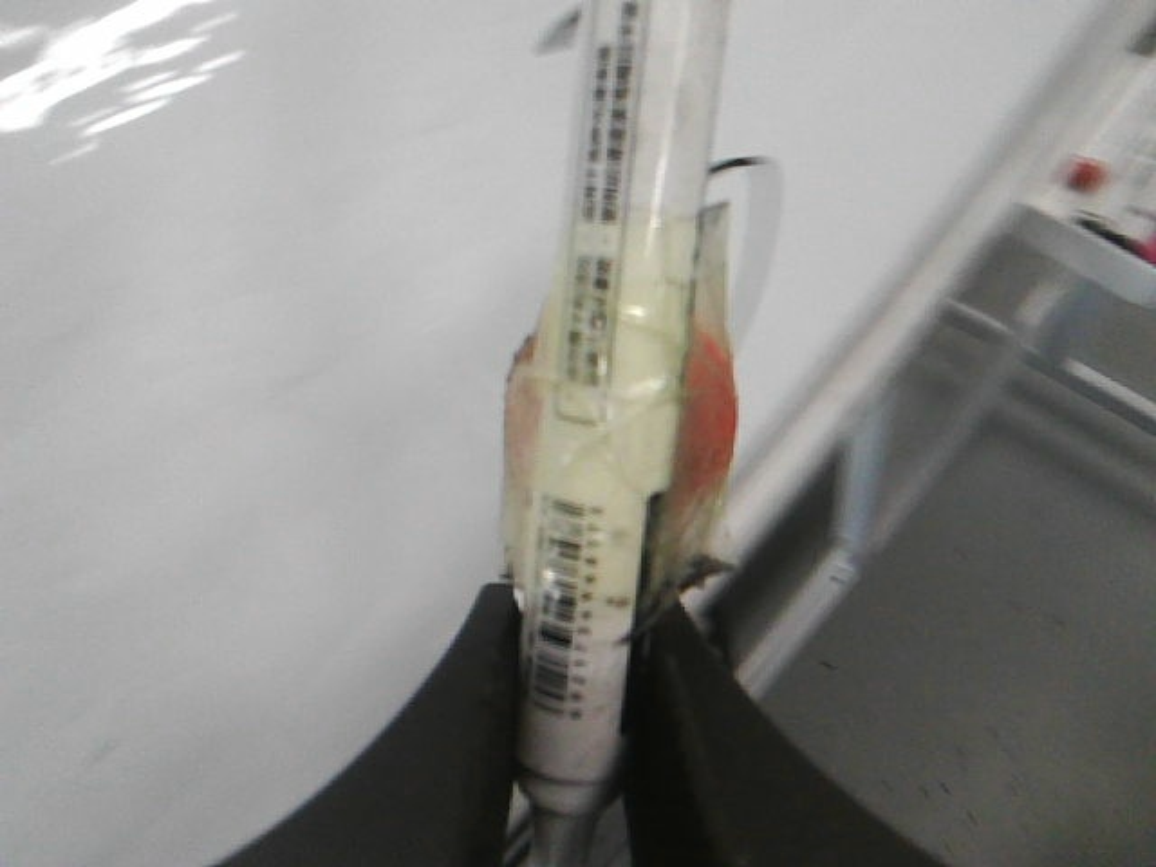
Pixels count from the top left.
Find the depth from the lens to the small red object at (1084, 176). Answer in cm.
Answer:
44.9 centimeters
